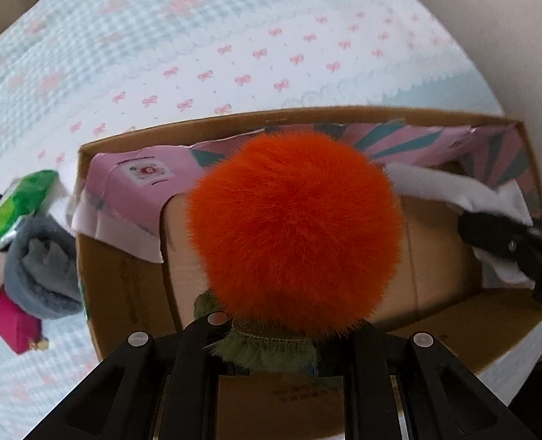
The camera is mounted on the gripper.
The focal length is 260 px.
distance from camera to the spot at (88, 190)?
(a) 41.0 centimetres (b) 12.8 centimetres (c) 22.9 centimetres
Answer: (b) 12.8 centimetres
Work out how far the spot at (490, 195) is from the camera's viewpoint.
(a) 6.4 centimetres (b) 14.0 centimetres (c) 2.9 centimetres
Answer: (b) 14.0 centimetres
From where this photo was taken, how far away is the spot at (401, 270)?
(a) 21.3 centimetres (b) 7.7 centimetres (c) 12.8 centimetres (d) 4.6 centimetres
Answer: (a) 21.3 centimetres
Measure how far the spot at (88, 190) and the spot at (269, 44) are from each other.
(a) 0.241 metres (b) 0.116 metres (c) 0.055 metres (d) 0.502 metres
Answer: (a) 0.241 metres
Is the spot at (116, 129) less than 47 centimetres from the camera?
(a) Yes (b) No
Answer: (a) Yes
